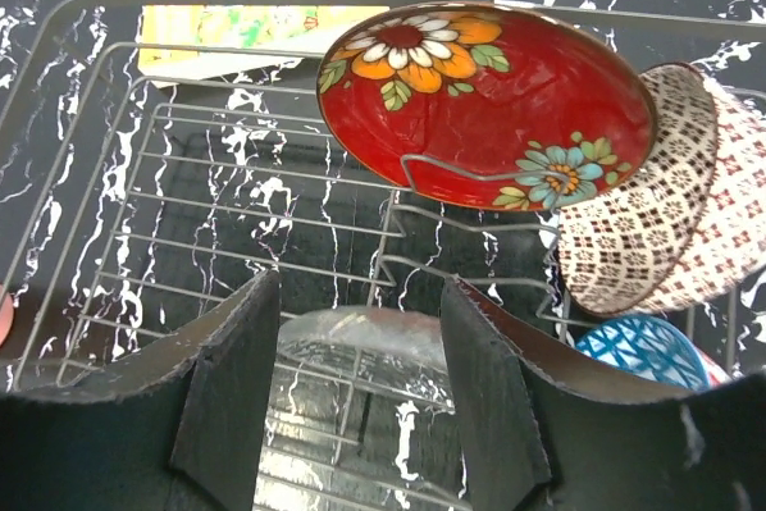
Input: Is 60 millimeters more than the distance from the fingertips to the blue patterned bowl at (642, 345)? Format: JSON
Output: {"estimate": false}
Input: Give me the side offset to the red floral plate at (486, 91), measured from the fingertips. Measure in millimeters. Roughly is fine. Format: JSON Use signs: + is right.
Output: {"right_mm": 60}
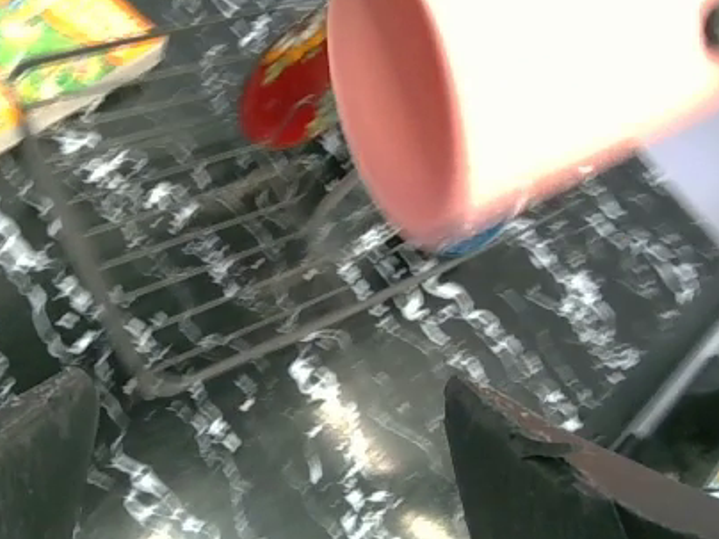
Input: Is 60 millimeters more than the distance from the fingertips to the salmon-pink cup? Format: JSON
Output: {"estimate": false}
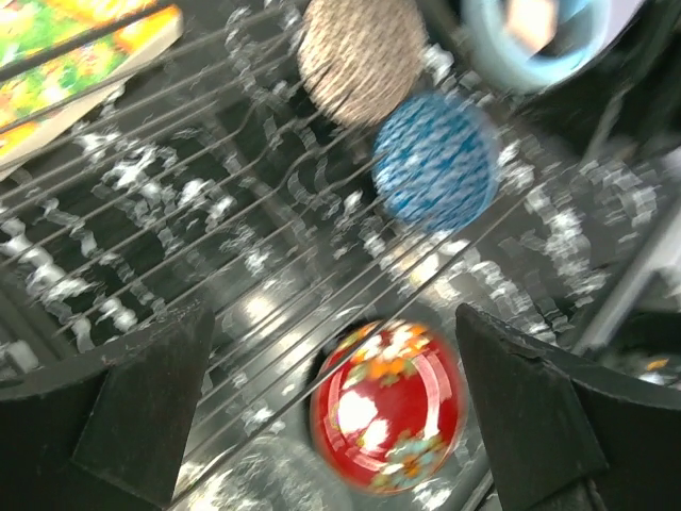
Input: Is 200 millimeters more than the distance from the fingertips to the blue patterned bowl at (436, 148)? Format: JSON
Output: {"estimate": false}
